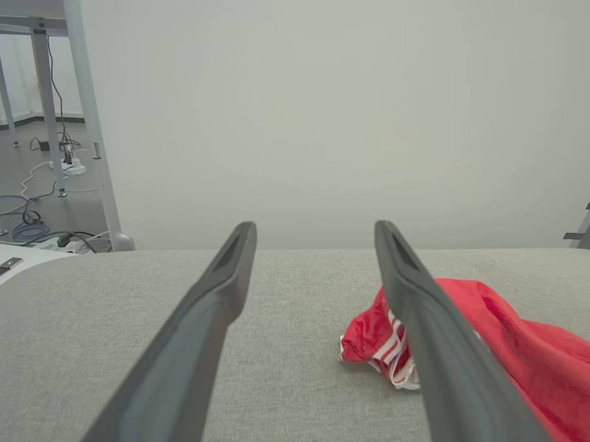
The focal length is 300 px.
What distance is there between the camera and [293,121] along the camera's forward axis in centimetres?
59.8

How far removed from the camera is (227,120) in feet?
1.936

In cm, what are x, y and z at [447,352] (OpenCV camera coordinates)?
(3.2, 2.7, 6.2)

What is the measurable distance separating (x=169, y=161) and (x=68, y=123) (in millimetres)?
2593

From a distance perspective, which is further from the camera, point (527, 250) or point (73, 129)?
point (73, 129)

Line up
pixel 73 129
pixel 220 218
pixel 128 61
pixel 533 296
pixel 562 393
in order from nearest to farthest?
pixel 562 393
pixel 533 296
pixel 128 61
pixel 220 218
pixel 73 129

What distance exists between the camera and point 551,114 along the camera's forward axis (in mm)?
616

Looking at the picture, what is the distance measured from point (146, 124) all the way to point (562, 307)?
0.752m

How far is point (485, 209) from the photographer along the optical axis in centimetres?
72.2

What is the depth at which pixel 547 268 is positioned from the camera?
0.486 metres

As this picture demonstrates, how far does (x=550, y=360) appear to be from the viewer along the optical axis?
0.243m

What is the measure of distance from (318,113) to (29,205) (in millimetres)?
1431

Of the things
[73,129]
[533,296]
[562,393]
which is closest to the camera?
[562,393]

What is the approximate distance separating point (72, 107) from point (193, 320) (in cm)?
313.2

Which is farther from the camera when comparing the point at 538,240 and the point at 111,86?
the point at 538,240

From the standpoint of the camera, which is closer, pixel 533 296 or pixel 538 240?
pixel 533 296

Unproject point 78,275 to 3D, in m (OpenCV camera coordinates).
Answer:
(-0.288, 0.073, 0.401)

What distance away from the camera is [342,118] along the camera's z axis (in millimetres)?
599

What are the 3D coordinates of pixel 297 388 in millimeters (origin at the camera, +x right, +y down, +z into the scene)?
(2, 150, 271)

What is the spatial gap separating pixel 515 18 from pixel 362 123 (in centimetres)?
34.0

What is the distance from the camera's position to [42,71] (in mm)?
1135

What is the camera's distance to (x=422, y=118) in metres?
0.607

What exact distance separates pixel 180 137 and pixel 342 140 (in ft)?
1.078
